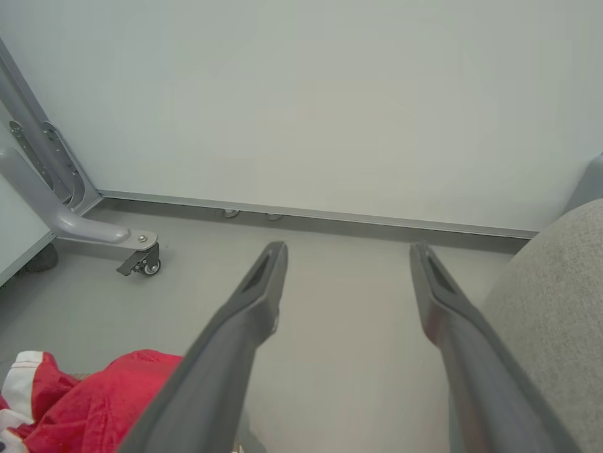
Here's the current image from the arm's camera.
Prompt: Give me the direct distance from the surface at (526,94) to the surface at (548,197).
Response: 18.0 cm

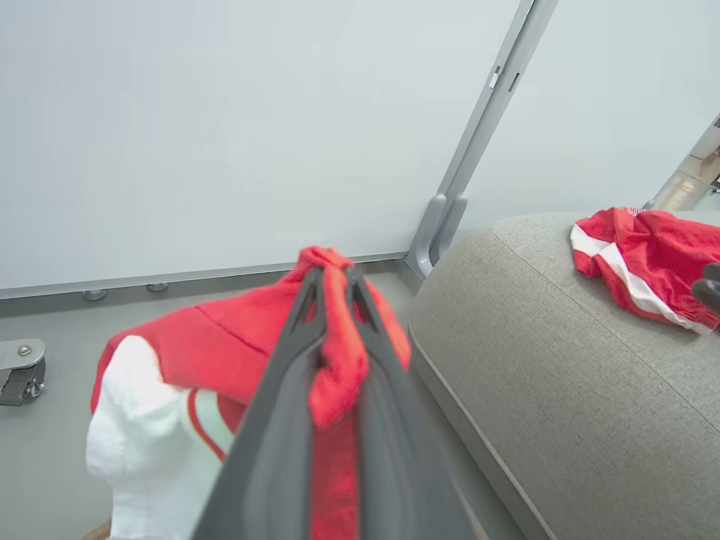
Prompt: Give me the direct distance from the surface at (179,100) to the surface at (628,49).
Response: 89.7 cm

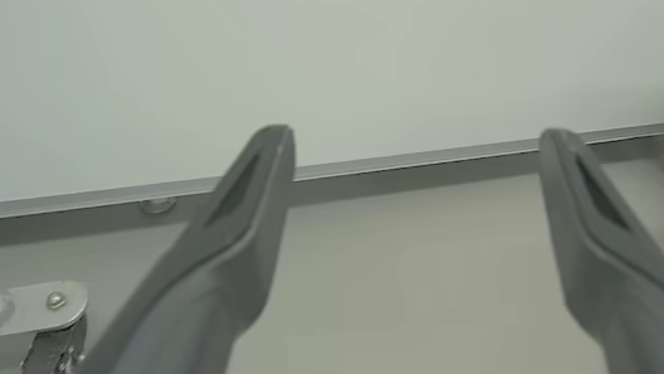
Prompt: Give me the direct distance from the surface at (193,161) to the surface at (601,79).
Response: 45.6 cm

